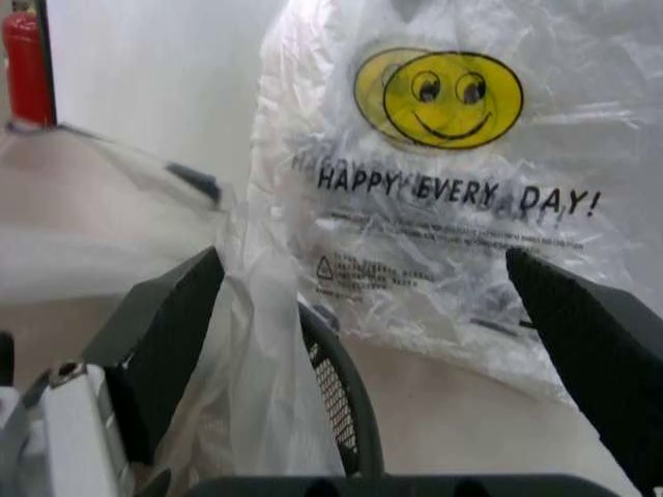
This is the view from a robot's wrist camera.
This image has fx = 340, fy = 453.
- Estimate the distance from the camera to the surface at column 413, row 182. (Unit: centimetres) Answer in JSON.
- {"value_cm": 28.4}
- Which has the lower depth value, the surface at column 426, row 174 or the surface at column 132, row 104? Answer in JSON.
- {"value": "surface at column 426, row 174"}
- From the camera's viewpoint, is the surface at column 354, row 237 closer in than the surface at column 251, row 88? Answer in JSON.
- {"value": true}
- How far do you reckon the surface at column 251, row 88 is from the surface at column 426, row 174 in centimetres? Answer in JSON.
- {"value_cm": 24.1}
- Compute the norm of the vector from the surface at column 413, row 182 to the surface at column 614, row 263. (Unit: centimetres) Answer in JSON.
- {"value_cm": 14.9}
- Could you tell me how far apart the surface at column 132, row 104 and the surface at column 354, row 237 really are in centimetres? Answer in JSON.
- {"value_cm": 46.7}
